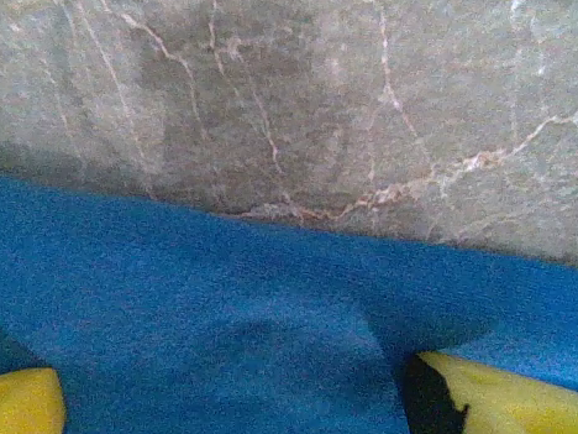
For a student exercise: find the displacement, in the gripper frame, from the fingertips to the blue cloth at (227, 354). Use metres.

left: 0.000 m, up: 0.006 m and back: 0.001 m

